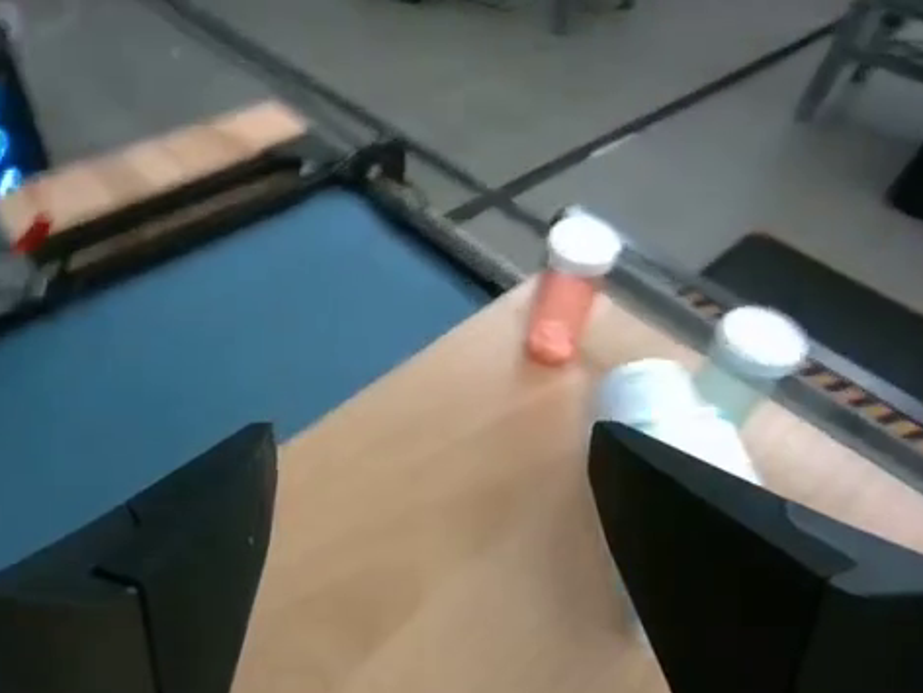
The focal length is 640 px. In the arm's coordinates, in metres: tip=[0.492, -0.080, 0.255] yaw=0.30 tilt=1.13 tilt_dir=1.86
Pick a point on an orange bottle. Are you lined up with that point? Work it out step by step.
Orange bottle: at (562, 312)
Going straight down, the gripper lands at: (419, 672)
Error right in the image: about 0.059 m
Error up in the image: about 0.125 m
Image right, in the arm's axes = (cos(yaw), sin(yaw)) = (cos(0.30), sin(0.30)) = (0.955, 0.296)
Image up, in the arm's axes = (-sin(yaw), cos(yaw)) = (-0.296, 0.955)
Move = error right * image right + error up * image up = 0.059 * (0.955, 0.296) + 0.125 * (-0.296, 0.955) = (0.019, 0.137) m
New position = tip + move = (0.492, -0.080) + (0.019, 0.137) = (0.511, 0.057) m
Distance to move = sqrt(0.019^2 + 0.137^2) = 0.138 m
Lined up (within 0.02 m)? 0.138 >= 0.02, so no
